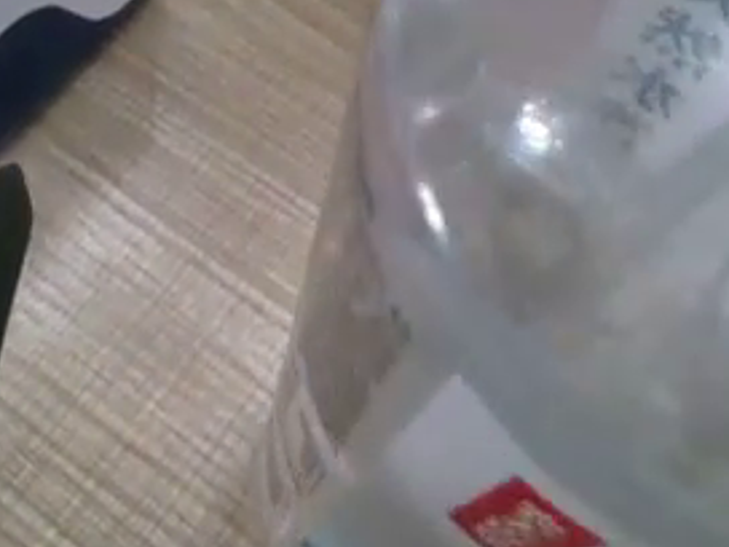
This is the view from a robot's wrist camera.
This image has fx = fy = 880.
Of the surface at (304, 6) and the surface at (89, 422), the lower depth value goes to the surface at (89, 422).
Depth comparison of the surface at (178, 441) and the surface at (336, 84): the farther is the surface at (336, 84).
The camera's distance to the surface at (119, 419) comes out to 8 inches.
